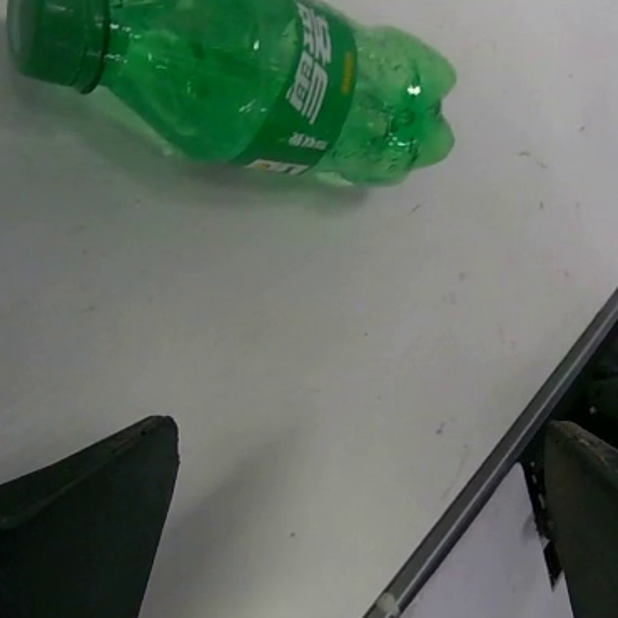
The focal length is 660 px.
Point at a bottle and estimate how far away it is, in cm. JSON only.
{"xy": [251, 75], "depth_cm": 19.9}
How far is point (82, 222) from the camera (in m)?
0.214
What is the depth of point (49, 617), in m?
0.095
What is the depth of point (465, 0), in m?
0.361
